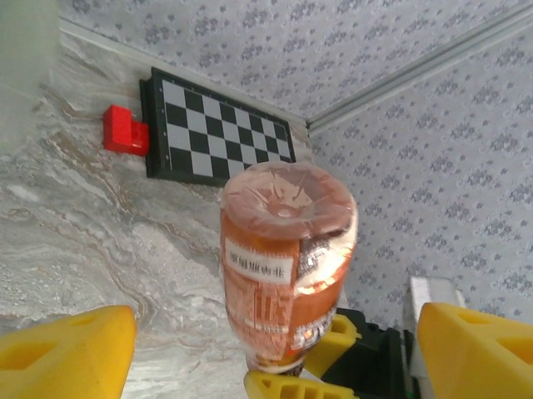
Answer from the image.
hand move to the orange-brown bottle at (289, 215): 0.6 centimetres right, 1.0 centimetres up, 4.5 centimetres forward
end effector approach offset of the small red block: 39.2 centimetres
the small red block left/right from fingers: 21.3 centimetres left
